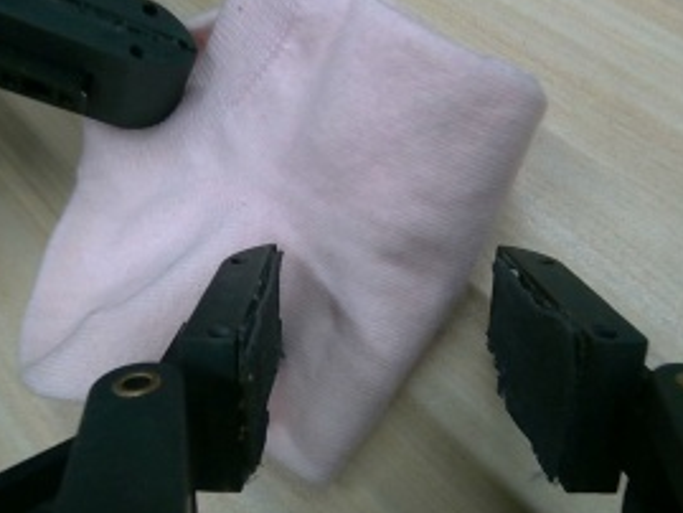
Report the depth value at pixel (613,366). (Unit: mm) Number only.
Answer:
66
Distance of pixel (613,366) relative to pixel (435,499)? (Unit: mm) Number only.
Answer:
52
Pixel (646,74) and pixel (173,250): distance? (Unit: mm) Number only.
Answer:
112
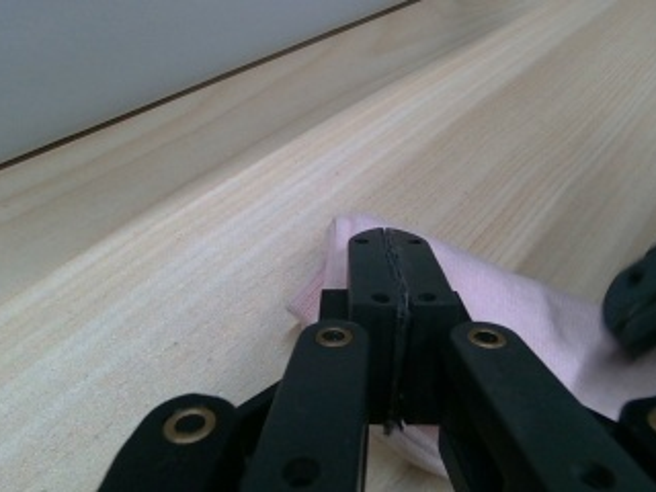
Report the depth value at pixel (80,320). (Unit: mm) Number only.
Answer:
118
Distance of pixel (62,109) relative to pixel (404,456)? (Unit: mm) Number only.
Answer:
141
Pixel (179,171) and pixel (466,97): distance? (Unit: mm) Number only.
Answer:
126
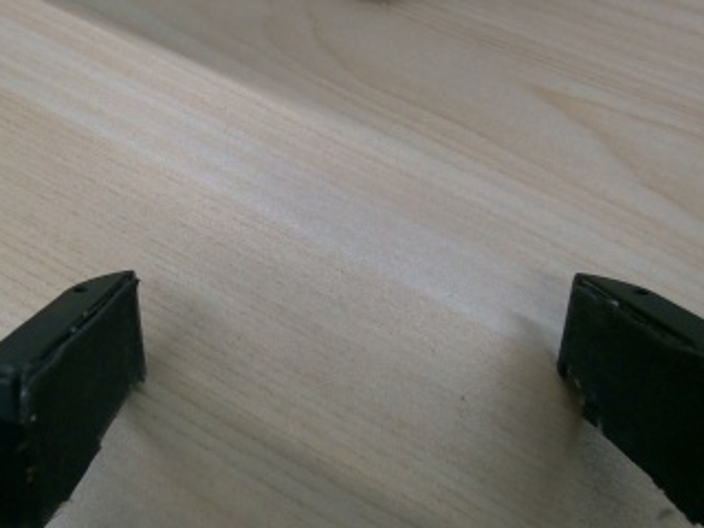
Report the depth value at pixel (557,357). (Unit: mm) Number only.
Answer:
106
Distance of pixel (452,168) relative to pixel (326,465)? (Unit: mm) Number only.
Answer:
76
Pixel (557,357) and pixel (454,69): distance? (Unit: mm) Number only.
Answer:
82
